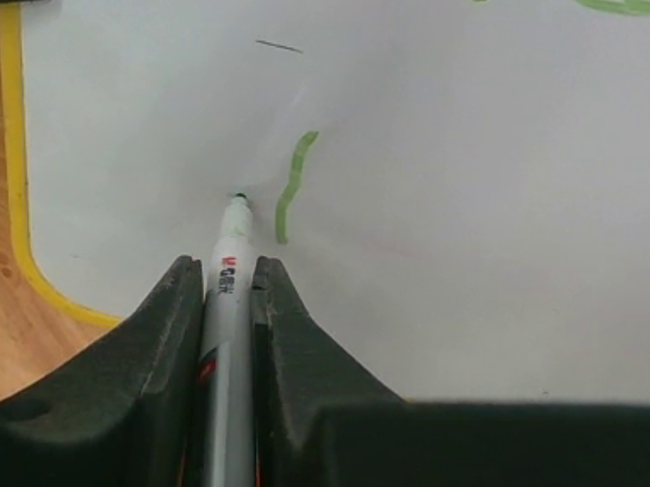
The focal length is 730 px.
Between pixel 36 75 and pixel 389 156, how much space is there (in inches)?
3.63

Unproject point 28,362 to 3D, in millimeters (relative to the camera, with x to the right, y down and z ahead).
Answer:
(-103, 41, 247)

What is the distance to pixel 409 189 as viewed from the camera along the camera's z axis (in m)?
0.182

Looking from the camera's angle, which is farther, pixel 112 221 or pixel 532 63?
pixel 112 221

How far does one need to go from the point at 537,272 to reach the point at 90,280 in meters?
0.128

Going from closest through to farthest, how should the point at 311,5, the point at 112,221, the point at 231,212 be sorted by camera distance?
the point at 311,5 → the point at 231,212 → the point at 112,221

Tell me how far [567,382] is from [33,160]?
0.160 meters

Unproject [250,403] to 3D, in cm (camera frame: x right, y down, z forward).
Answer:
(-1.1, 2.3, 10.6)

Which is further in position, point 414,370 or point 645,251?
point 414,370

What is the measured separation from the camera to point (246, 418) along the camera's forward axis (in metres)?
0.104

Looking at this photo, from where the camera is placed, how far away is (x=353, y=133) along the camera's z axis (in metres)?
0.175

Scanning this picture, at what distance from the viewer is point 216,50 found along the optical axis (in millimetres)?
168

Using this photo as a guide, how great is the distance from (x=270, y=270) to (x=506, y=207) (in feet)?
0.231

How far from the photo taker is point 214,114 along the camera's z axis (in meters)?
0.178

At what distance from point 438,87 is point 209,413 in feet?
0.314

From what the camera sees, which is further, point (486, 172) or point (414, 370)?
point (414, 370)

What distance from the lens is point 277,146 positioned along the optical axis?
181 mm

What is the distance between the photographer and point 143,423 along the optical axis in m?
0.077

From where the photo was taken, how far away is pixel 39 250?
0.705 ft

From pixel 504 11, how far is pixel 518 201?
0.155 ft

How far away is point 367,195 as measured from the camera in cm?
18.5

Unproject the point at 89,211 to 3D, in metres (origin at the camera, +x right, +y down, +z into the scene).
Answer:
(-0.067, -0.009, 0.203)

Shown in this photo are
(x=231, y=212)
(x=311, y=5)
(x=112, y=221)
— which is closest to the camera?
(x=311, y=5)
